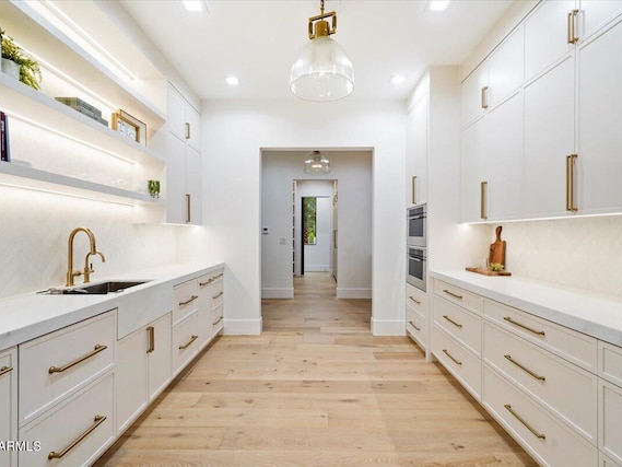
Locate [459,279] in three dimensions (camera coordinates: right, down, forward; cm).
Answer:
(114, 35, 241)

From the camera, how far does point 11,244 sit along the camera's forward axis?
67.3 inches

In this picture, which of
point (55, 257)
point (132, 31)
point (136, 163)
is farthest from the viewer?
point (136, 163)

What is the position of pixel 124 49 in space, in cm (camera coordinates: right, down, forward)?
(-143, -141, 241)

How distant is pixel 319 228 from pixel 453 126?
7.36 m

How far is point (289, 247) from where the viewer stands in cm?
604

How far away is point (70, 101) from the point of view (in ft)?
6.09

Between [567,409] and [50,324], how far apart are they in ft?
7.16

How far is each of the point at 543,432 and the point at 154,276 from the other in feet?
8.88

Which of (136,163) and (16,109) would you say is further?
(136,163)

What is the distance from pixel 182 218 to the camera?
3.22m

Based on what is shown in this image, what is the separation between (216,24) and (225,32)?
0.11 metres

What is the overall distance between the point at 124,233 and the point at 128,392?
1.38m

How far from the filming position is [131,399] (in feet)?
6.12

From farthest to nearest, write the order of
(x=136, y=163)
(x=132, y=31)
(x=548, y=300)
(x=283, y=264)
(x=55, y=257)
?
(x=283, y=264), (x=136, y=163), (x=132, y=31), (x=55, y=257), (x=548, y=300)

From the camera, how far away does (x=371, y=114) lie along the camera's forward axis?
3756 millimetres

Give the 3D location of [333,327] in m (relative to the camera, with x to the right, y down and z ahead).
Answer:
(0.30, 1.23, 4.11)

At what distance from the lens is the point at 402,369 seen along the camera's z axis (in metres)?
2.87

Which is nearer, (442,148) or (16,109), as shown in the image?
(16,109)

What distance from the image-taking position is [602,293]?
184cm

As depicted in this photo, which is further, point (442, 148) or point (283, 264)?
point (283, 264)

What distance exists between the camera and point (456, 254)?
10.1 feet

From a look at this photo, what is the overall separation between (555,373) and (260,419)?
5.59 ft
